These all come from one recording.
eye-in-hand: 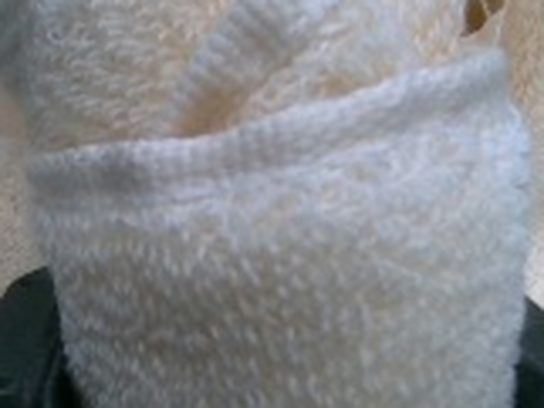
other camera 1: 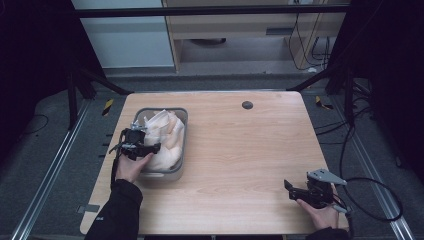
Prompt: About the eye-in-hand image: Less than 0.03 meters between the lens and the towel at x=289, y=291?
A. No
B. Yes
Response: A.

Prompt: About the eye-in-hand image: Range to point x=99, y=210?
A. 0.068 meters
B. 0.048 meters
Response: A.

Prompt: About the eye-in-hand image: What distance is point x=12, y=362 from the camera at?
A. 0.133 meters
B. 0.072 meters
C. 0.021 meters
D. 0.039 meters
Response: B.

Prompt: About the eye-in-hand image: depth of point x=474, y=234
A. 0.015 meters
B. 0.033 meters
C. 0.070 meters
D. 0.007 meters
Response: C.

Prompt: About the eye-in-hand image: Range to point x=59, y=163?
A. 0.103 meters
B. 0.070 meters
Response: B.

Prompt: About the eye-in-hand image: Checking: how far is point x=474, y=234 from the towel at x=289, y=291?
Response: 0.018 meters

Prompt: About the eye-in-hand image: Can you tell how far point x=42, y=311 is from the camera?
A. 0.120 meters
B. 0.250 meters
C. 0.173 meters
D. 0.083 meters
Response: D.

